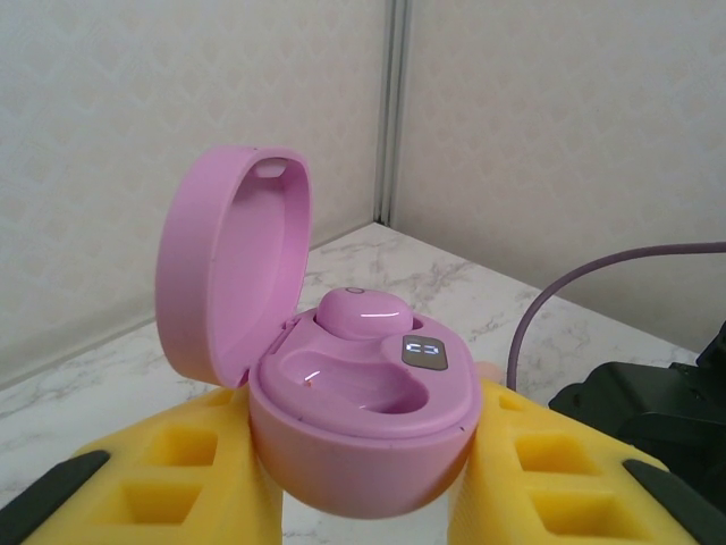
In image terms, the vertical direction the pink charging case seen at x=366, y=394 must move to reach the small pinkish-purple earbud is up.
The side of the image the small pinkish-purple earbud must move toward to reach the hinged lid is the left.
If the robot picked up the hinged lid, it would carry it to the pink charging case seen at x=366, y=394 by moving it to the right in the frame.
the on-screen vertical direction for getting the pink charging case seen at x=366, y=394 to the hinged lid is up
